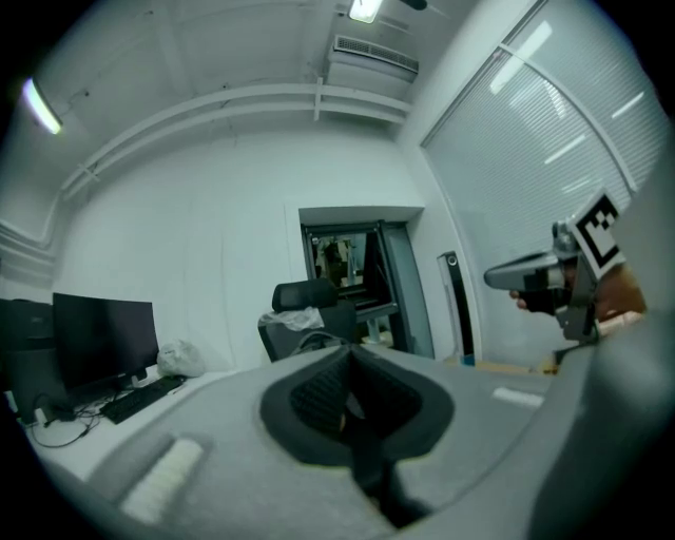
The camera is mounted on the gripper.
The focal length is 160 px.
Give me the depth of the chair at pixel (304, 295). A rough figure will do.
847 mm
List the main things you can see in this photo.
I can see a monitor, a keyboard, a crumpled plastic bag, an office chair, a doorway, ceiling lights, an air vent and a hand holding a device with a square marker.
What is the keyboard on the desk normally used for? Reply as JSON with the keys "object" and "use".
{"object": "keyboard", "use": "typing text and commands into a computer"}
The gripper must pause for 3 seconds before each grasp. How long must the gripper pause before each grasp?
It must pause for 3 seconds before each grasp.
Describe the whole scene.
This is a wide-angle view of a white-walled room with lights and an air vent overhead. A monitor and keyboard sit on the left, with a dark office chair near an opening in the back wall. On the right, a hand holds a device with a black-and-white square marker on it, in front of a large panel of window blinds or striped glass.
